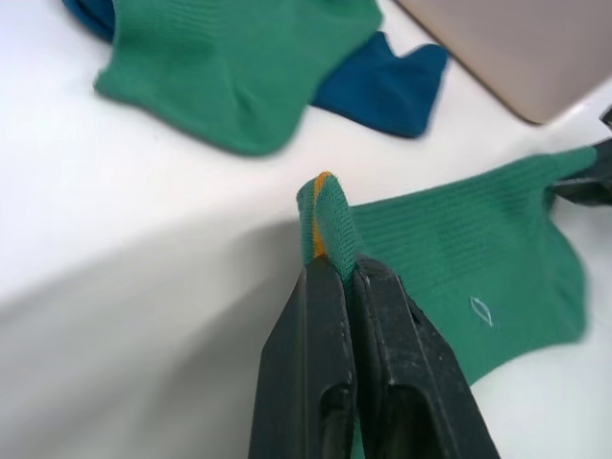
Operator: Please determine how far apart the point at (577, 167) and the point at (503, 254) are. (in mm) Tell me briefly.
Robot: As the crow flies, the point at (577, 167) to the point at (503, 254) is 57 millimeters.
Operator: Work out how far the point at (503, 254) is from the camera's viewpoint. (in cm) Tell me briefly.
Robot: The distance between the lens and the point at (503, 254) is 16.9 centimeters.
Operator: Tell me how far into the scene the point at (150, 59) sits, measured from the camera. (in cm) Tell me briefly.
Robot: Seen from the camera, the point at (150, 59) lies at a depth of 15.4 centimeters.
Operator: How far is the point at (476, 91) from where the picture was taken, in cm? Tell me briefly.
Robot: The z-distance from the camera to the point at (476, 91) is 31.0 centimeters.
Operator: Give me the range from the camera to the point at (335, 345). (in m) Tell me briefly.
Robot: From where the picture was taken, the point at (335, 345) is about 0.061 meters away.
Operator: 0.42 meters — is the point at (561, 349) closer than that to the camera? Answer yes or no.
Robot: Yes
